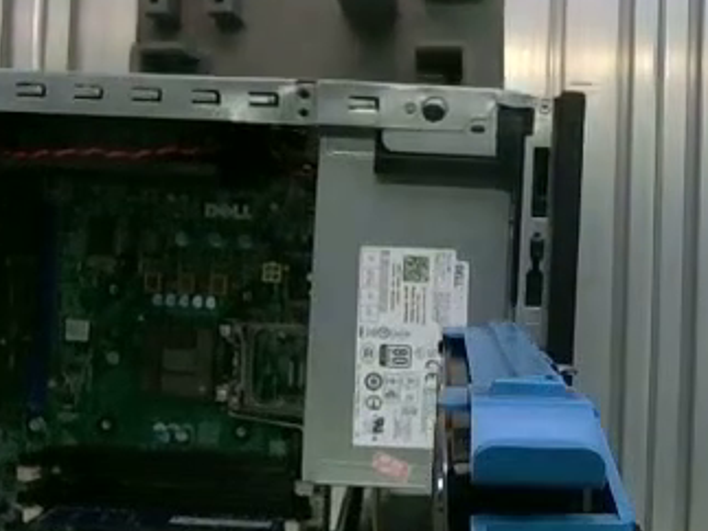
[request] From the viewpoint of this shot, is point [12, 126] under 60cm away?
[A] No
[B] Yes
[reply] [B] Yes
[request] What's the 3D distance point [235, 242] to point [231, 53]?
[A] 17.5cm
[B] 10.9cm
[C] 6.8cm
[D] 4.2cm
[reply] [B] 10.9cm
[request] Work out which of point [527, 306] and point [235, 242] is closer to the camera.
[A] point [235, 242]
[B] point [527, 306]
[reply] [B] point [527, 306]
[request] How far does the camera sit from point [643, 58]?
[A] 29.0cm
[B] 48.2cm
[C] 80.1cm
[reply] [B] 48.2cm
